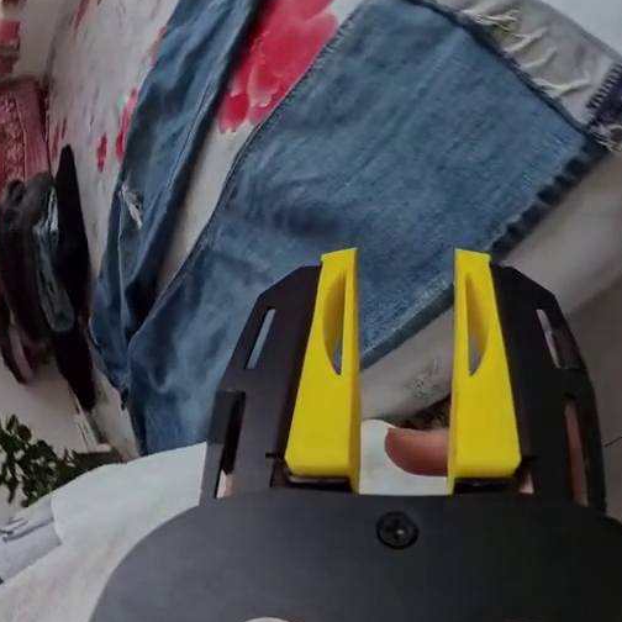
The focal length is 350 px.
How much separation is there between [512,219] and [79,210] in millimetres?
1043

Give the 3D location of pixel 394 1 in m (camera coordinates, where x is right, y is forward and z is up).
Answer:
(0.047, 0.175, 0.213)

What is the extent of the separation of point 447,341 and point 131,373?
594 millimetres

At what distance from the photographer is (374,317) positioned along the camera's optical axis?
24.1cm

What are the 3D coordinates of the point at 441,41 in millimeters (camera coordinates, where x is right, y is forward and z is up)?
(75, 165, 169)

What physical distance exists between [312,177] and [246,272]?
13.6 centimetres

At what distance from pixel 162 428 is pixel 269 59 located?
0.614m

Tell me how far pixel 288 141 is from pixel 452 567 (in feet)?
0.952

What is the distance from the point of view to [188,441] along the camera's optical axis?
1.788 feet

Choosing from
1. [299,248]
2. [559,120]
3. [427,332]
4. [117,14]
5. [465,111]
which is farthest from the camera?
[117,14]

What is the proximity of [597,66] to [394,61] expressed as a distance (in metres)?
0.135

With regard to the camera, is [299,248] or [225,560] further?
[299,248]

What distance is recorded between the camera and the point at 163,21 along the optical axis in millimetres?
432

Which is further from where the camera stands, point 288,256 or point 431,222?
point 288,256

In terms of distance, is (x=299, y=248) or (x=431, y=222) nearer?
(x=431, y=222)

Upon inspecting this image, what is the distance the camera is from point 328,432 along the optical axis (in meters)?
0.070

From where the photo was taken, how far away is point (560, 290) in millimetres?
175

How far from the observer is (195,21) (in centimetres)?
34.8

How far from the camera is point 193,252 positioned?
16.17 inches

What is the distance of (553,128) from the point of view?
135mm

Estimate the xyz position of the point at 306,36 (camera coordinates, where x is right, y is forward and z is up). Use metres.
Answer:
(-0.016, 0.247, 0.238)

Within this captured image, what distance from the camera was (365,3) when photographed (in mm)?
189

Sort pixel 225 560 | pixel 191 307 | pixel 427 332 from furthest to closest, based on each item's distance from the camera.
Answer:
pixel 191 307, pixel 427 332, pixel 225 560
